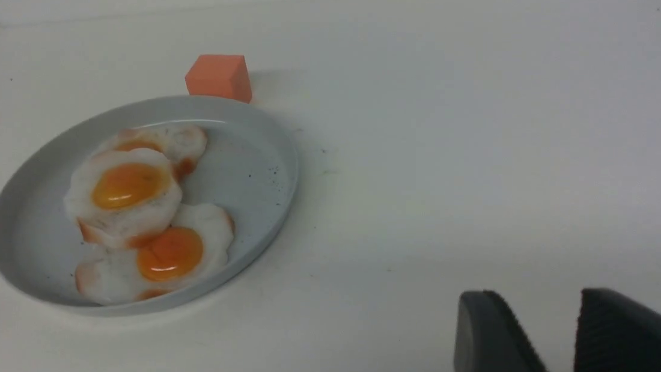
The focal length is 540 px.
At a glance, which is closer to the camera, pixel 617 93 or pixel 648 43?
pixel 617 93

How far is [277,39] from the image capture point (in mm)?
493

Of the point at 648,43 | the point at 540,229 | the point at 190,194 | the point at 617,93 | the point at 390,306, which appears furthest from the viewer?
the point at 648,43

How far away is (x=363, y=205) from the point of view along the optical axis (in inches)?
12.98

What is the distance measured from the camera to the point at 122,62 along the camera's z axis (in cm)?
48.9

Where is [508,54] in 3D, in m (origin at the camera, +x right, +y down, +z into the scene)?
(0.141, -0.103, 0.438)

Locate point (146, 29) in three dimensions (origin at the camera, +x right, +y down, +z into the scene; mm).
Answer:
(-179, -153, 534)

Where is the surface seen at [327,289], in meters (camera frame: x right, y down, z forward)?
(-0.002, 0.055, 0.286)

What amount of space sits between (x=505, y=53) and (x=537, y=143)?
11.6cm

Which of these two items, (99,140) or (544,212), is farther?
(99,140)

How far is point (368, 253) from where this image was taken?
30.2cm

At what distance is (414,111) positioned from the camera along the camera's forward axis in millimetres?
395

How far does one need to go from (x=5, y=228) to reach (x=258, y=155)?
0.521 ft

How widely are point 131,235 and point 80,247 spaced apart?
4.4 centimetres

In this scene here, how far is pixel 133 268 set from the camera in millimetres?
299

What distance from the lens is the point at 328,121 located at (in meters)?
0.396

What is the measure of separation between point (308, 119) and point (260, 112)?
0.127 feet

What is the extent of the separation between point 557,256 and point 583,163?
0.079 metres

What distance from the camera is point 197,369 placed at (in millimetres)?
259

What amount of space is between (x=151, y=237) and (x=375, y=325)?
134mm

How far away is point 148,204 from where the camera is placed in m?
0.318

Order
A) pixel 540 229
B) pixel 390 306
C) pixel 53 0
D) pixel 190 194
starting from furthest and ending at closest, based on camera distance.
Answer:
pixel 53 0 → pixel 190 194 → pixel 540 229 → pixel 390 306

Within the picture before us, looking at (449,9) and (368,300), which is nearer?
(368,300)
